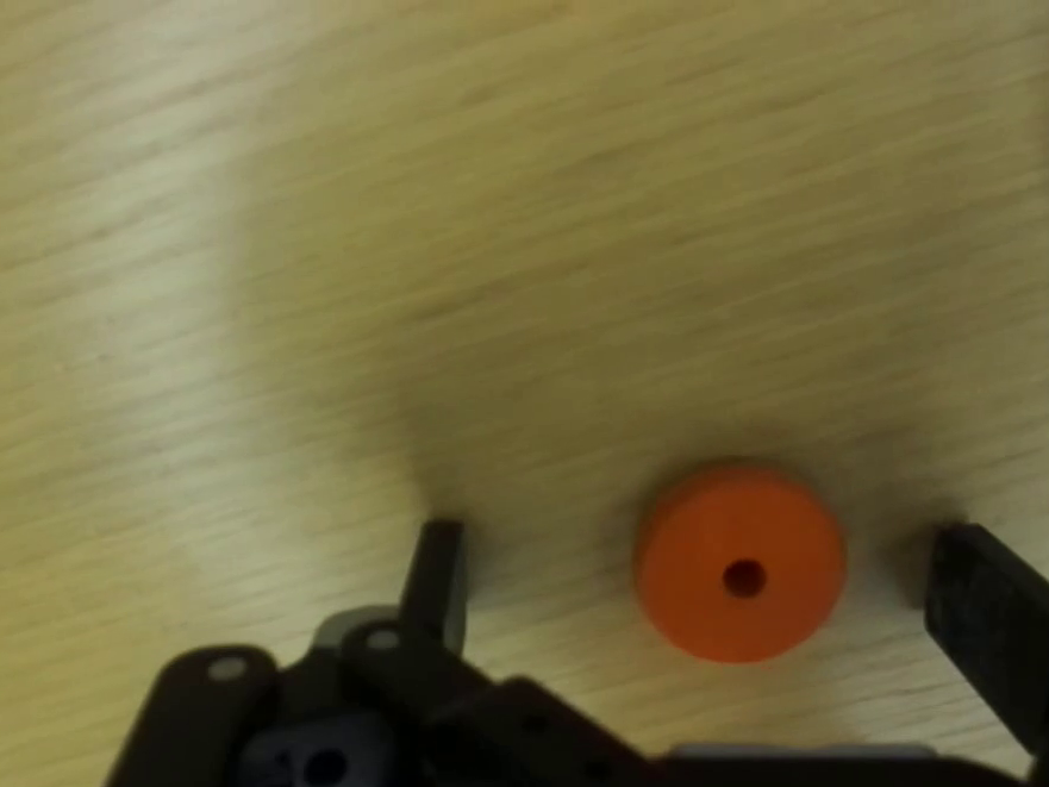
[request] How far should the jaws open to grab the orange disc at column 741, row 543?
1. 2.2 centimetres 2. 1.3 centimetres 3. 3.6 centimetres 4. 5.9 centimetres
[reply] 3
